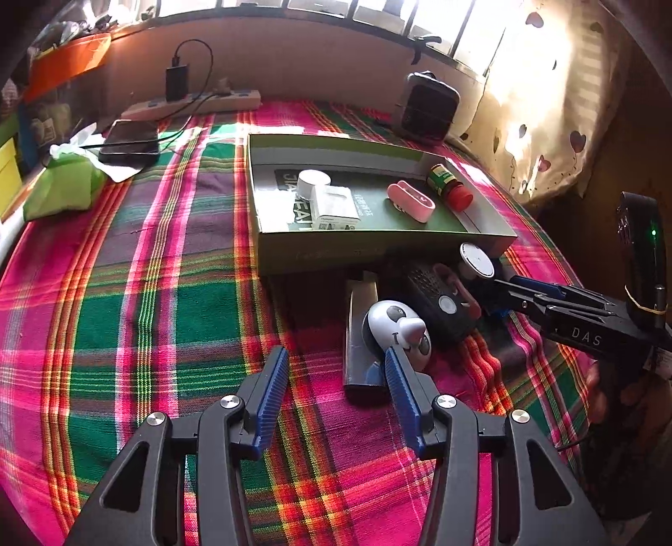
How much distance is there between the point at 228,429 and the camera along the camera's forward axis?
0.211 ft

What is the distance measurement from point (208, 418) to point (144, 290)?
108 millimetres

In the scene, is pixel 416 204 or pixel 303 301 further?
pixel 416 204

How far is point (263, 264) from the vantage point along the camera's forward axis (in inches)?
5.69

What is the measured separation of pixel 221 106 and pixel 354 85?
1.035 feet

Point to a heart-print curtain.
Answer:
(558,125)

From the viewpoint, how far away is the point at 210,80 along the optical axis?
36.6 cm

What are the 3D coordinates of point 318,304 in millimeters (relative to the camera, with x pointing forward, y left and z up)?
(154, 10, -11)

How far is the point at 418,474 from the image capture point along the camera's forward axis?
0.103 metres

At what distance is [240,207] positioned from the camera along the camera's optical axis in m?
0.189

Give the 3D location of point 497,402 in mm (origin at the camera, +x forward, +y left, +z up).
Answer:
(137, -110, -80)

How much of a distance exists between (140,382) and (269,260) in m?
0.100

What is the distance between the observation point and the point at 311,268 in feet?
0.522

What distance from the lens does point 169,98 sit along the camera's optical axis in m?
0.290

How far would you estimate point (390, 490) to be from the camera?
0.096m

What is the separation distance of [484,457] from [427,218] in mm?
206

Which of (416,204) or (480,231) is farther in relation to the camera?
(480,231)

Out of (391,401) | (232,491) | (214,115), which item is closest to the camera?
(232,491)
